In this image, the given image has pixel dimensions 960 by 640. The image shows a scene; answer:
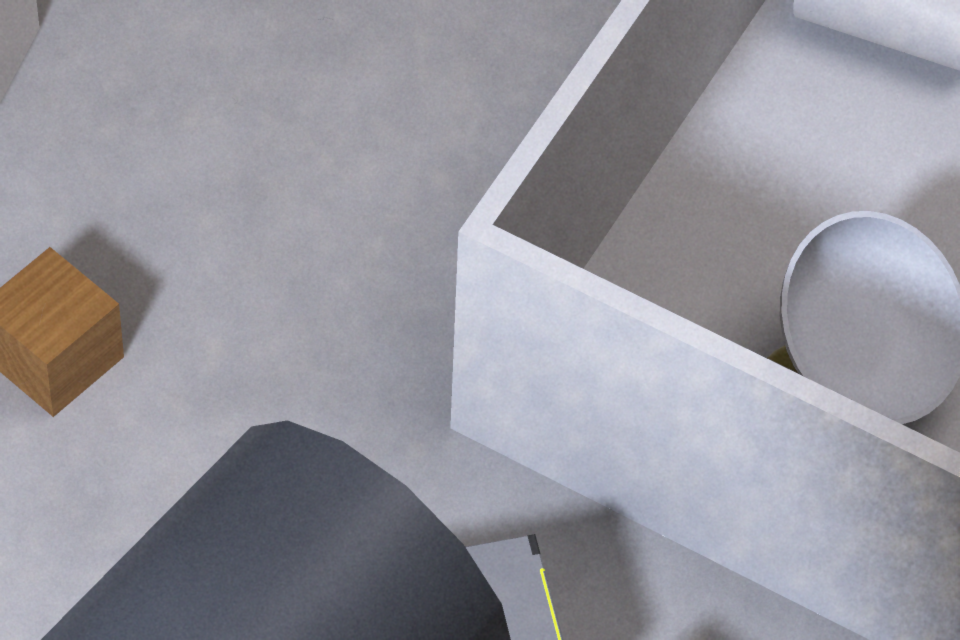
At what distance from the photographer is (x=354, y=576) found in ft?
3.68

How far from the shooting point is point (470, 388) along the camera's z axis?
1.84m

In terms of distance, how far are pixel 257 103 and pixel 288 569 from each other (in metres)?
0.88

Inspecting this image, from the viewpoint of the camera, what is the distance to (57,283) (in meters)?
1.86

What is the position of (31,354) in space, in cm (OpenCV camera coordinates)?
(-21.4, 1.6, 184.1)

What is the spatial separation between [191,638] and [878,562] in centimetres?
70.9

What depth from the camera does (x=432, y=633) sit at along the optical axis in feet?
3.71

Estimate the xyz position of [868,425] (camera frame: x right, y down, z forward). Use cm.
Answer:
(17.0, 4.6, 168.5)

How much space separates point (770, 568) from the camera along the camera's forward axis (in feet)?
5.96

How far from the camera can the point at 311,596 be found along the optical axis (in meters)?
1.11

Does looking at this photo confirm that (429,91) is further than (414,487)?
Yes

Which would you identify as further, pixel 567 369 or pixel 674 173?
pixel 674 173

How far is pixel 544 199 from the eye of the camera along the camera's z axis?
180.0cm

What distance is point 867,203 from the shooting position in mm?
1954

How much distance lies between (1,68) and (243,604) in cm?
89.1

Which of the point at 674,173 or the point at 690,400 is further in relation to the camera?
the point at 674,173

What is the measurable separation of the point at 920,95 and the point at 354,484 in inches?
35.92
